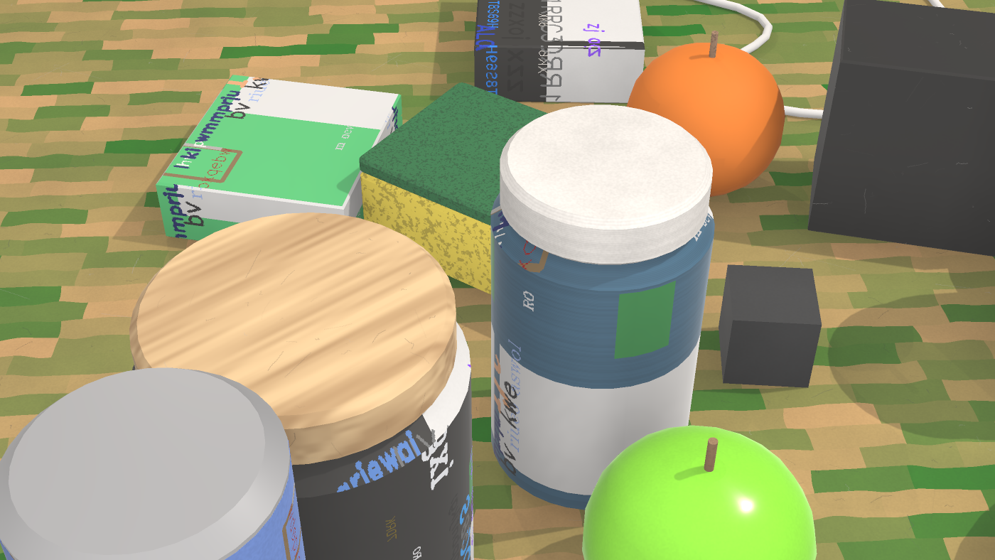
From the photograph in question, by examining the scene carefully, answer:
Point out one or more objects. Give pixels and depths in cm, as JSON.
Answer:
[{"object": "cube", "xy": [769, 325], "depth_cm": 42.4}, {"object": "jar", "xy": [334, 372], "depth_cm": 28.4}]

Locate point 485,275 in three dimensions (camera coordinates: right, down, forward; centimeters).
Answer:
(-0.4, -0.2, 46.9)

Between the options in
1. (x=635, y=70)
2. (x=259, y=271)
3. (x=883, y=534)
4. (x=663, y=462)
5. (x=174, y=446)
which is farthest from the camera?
(x=635, y=70)

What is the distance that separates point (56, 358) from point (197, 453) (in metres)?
0.234

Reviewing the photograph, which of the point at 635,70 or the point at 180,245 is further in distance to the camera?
the point at 635,70

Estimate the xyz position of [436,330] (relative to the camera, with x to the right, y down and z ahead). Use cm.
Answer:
(-1.4, 1.1, 29.4)

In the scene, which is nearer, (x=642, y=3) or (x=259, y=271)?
(x=259, y=271)

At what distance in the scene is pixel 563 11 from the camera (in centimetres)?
58.0

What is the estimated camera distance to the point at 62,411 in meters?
0.245

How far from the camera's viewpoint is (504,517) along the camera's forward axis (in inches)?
15.66

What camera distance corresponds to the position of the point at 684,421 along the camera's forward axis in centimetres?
39.2

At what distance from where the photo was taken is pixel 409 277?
12.14 inches

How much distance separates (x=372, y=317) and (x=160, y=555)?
9.0cm

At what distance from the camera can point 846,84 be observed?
462mm

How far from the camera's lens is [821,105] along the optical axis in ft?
1.881

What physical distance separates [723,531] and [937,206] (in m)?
0.210

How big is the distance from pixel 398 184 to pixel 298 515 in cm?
23.2

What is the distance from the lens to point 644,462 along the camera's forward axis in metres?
0.343
